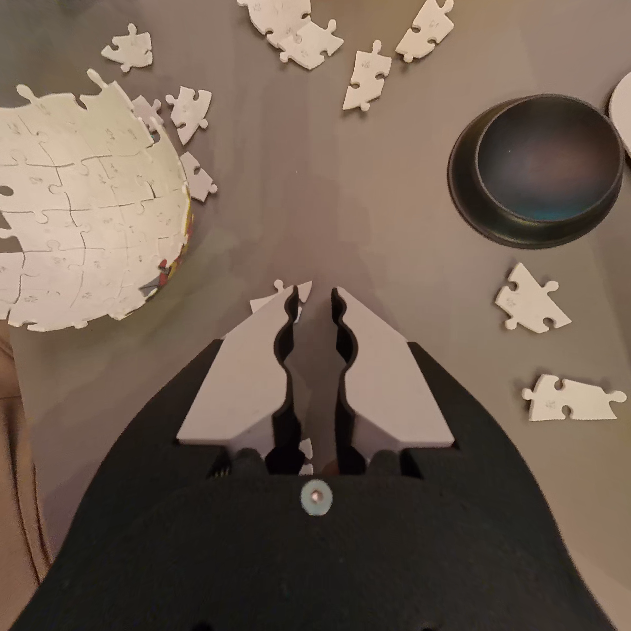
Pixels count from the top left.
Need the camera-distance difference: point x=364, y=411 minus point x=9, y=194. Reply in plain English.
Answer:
About -8.1 centimeters.
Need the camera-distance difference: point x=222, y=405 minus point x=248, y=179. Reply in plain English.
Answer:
About -10.4 centimeters.
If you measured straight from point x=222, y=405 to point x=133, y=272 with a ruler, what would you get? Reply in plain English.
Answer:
About 14.0 centimeters, straight-line.
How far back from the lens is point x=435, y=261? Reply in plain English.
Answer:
15.7 centimeters from the camera.
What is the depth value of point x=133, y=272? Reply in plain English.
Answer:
The depth is 16.6 centimeters.
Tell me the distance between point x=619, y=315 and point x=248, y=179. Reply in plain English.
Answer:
The distance is about 22.9 centimeters.
